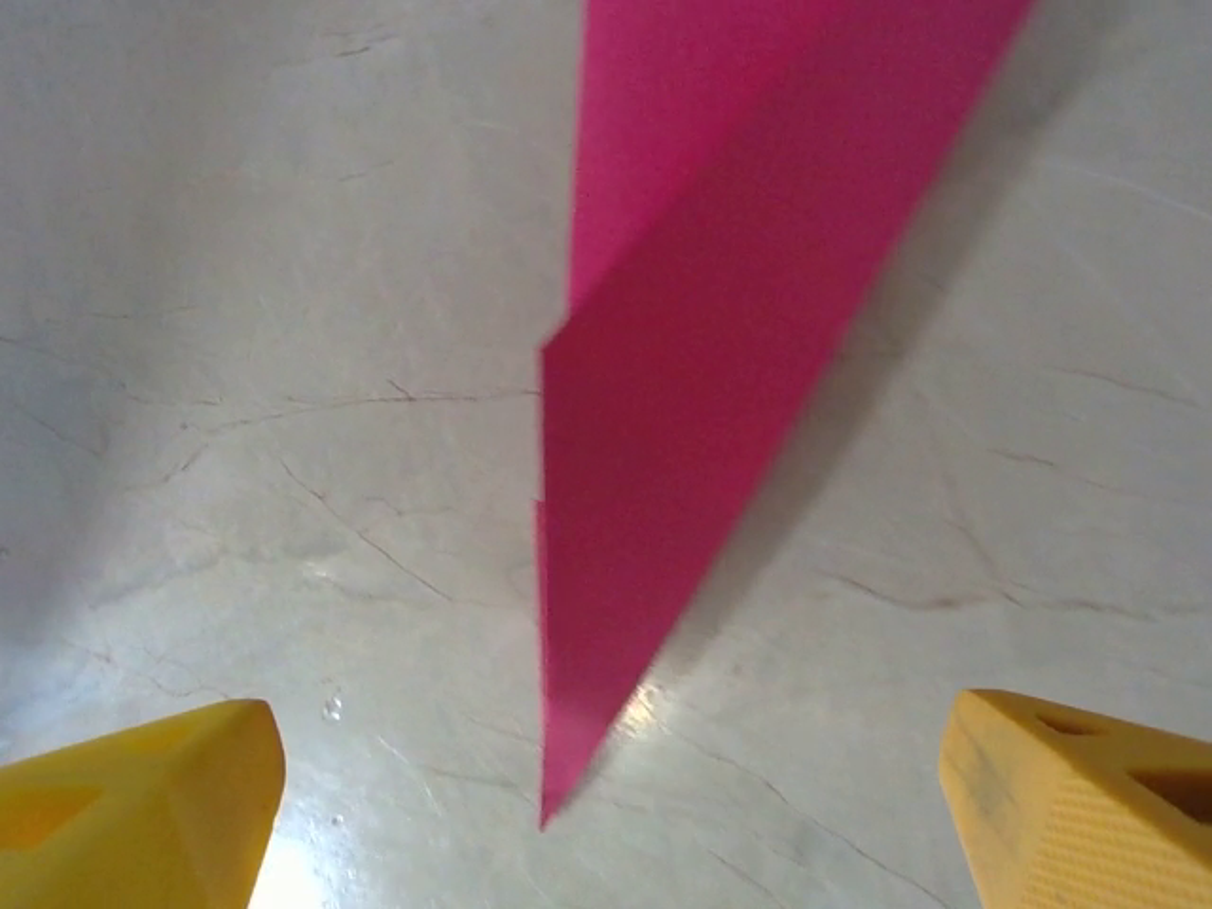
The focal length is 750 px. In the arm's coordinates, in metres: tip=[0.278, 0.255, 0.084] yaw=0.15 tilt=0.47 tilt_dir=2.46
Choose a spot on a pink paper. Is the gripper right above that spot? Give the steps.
Pink paper: at (767, 137)
Spot straight below the gripper: (716, 580)
Gap right in the image ~ 0.014 m
Gap up in the image ~ 0.082 m
Image right, in the arm's axes = (cos(yaw), sin(yaw)) = (cos(0.15), sin(0.15)) = (0.989, 0.149)
Image up, in the arm's axes = (-sin(yaw), cos(yaw)) = (-0.149, 0.989)
Move = gap right * image right + gap up * image up = 0.014 * (0.989, 0.149) + 0.082 * (-0.149, 0.989) = (0.002, 0.083) m
New position = tip + move = (0.278, 0.255) + (0.002, 0.083) = (0.280, 0.338) m
Length of the move = sqrt(0.002**2 + 0.083**2) = 0.083 m
Lined up (within 0.02 m)? 0.083 >= 0.02, so no
